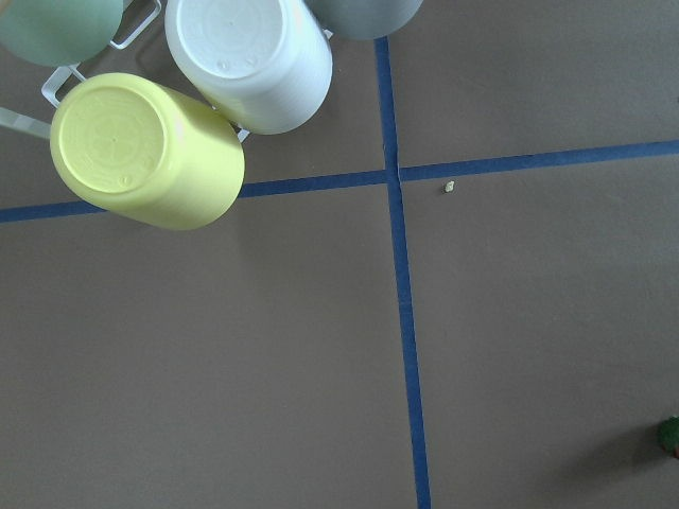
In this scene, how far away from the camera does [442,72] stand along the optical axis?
0.350 metres

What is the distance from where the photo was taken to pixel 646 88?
1.131 feet

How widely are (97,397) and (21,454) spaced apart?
76 millimetres

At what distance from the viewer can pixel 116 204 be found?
0.208m

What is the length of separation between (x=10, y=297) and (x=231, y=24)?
0.957 ft

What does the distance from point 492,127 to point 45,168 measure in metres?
0.327

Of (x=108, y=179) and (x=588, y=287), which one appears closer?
(x=108, y=179)

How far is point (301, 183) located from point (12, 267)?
0.741ft

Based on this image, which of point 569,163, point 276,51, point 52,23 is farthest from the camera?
point 569,163

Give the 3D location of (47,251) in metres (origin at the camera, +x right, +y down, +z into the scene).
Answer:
(-0.217, -0.004, 0.366)

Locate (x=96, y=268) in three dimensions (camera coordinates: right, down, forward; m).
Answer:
(-0.180, 0.008, 0.365)

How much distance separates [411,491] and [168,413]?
0.189 meters

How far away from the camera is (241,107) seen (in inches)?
8.91

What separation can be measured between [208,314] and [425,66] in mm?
238

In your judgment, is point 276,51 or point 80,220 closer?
point 276,51

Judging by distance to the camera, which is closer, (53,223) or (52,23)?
(52,23)

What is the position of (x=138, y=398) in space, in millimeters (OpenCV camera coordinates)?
(-150, 105, 368)

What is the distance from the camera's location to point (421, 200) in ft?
1.162

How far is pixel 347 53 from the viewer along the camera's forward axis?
352mm

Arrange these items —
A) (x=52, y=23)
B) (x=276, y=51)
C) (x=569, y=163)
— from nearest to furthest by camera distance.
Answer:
(x=276, y=51)
(x=52, y=23)
(x=569, y=163)

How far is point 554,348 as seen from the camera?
356 mm

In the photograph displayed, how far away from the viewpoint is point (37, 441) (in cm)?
37.3

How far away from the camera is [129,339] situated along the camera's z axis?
366mm
